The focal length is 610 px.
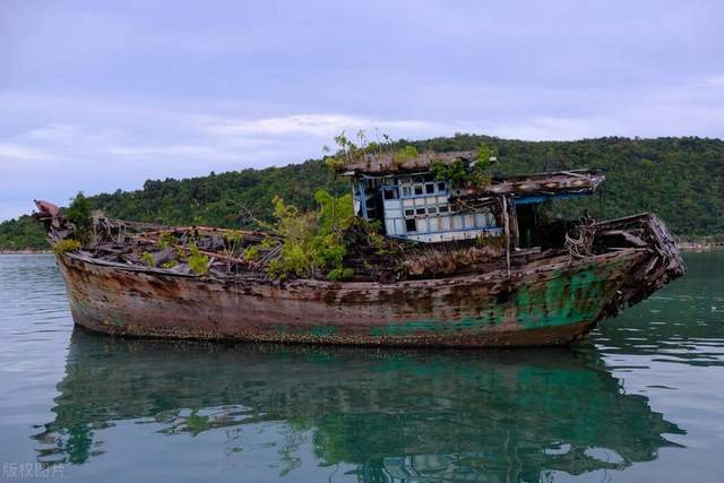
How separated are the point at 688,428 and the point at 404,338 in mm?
6614

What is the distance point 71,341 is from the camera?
55.9 feet

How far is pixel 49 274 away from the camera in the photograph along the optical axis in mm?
46188

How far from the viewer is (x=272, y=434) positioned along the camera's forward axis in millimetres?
9312

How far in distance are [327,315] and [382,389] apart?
11.9ft

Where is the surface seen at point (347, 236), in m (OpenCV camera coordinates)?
(-0.37, -0.12, 15.85)

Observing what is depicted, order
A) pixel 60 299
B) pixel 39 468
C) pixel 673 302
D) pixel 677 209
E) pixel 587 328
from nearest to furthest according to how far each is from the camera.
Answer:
pixel 39 468 → pixel 587 328 → pixel 673 302 → pixel 60 299 → pixel 677 209

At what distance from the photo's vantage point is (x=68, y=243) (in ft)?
56.2

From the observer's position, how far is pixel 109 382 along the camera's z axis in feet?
41.1

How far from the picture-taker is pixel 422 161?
15562mm

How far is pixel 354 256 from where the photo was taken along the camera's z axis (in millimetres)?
15586

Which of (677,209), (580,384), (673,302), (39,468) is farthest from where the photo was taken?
(677,209)

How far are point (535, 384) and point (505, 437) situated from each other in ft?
9.69

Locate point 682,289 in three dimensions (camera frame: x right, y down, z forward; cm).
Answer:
(1413, 209, 2677)

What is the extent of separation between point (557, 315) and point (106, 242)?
13.7 meters

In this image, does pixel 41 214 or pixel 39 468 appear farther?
pixel 41 214

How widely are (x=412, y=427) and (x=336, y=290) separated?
17.6 feet

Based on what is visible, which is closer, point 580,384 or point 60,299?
point 580,384

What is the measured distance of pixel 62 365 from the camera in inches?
554

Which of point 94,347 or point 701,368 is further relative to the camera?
point 94,347

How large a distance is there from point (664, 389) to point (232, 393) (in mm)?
7949

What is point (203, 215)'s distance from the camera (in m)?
54.7

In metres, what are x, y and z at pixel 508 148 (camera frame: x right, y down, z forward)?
(16.48, -10.43, 68.31)
